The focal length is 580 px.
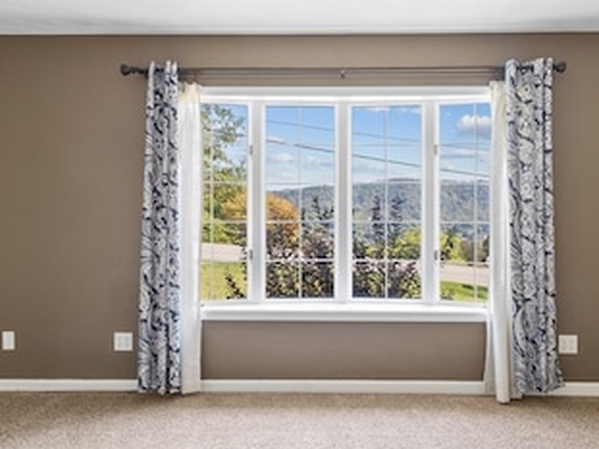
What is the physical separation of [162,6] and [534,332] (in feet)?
10.0

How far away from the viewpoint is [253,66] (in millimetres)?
3882

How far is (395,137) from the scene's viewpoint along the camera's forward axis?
156 inches

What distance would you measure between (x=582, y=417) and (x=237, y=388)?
7.19 ft

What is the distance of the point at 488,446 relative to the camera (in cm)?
306

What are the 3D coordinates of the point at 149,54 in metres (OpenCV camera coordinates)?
(-1.01, -1.16, 3.95)

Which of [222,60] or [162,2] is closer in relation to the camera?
[162,2]

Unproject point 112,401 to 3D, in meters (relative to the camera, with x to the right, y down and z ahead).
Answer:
(-1.19, 1.13, 3.85)

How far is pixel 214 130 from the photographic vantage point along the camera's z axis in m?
4.07

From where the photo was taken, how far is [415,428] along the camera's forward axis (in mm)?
3299

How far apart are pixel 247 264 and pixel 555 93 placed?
7.88 feet

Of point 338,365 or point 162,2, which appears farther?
point 338,365

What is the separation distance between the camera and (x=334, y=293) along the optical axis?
4.06 meters

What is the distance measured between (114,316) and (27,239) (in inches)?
31.0

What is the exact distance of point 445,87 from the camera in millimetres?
3781

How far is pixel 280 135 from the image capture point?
405 centimetres

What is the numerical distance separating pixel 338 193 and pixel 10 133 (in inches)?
89.1

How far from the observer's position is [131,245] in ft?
13.2

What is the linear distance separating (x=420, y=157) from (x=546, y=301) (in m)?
1.26

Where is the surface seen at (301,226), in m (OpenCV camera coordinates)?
(0.02, 0.01, 4.07)
